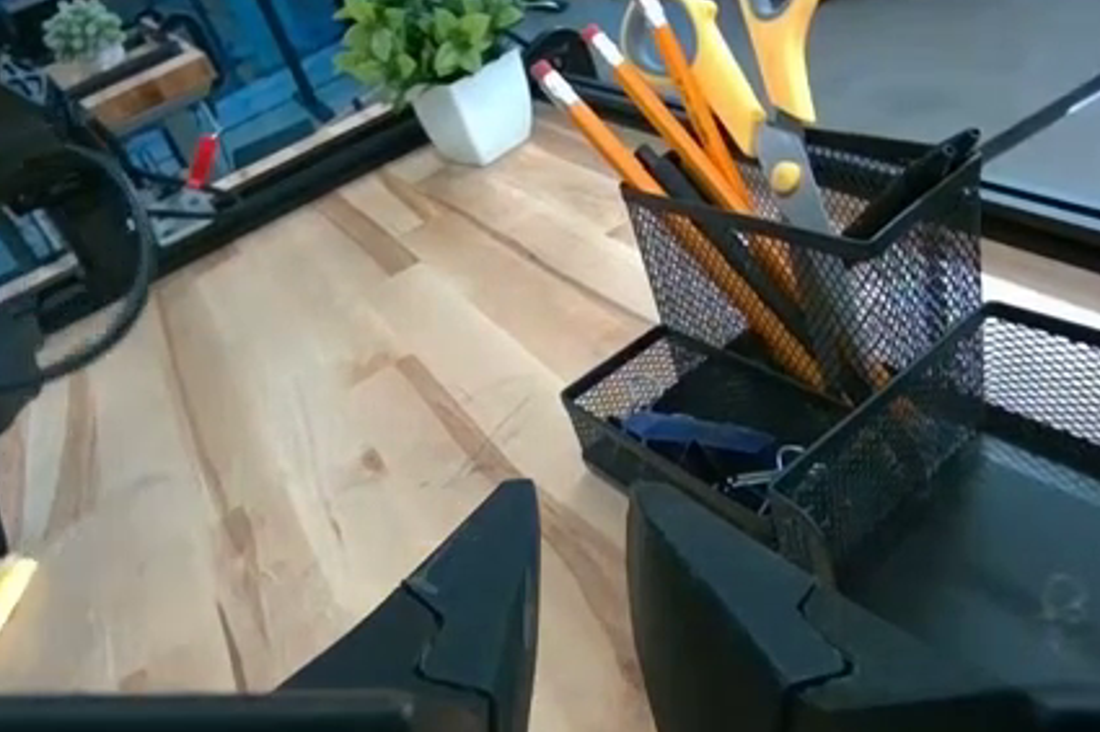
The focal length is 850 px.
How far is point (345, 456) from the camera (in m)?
0.394
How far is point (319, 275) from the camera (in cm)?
57.0
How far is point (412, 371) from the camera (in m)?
0.433
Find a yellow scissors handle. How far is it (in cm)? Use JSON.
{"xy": [775, 24], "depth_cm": 28.0}
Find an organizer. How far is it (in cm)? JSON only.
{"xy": [891, 283], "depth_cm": 24.2}
